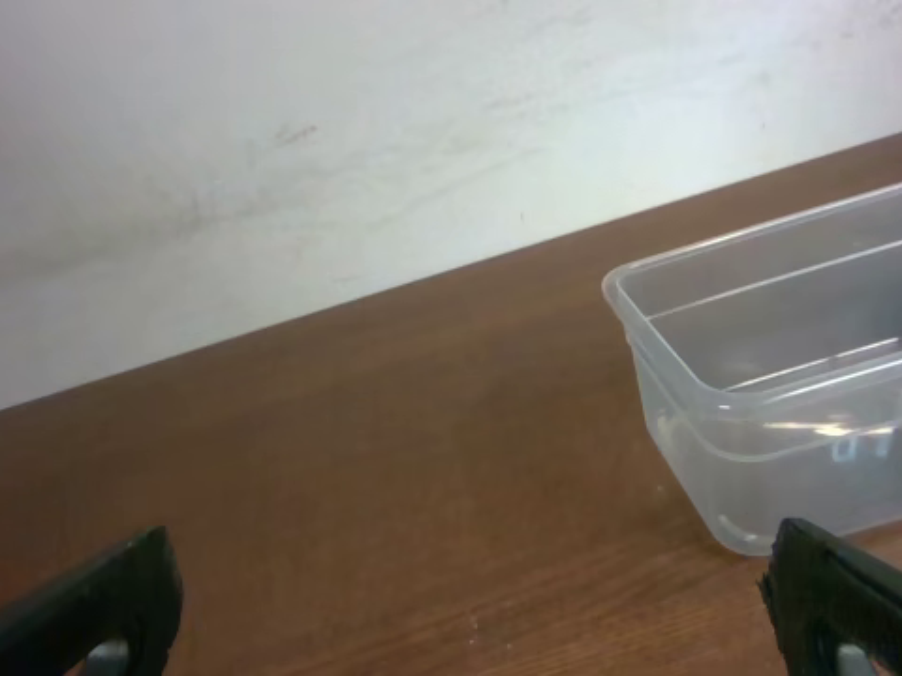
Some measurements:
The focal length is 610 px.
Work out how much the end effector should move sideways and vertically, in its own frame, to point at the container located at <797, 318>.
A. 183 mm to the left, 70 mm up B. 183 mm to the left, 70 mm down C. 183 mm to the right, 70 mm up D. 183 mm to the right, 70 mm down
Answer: D
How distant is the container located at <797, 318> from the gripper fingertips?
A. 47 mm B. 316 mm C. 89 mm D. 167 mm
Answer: B
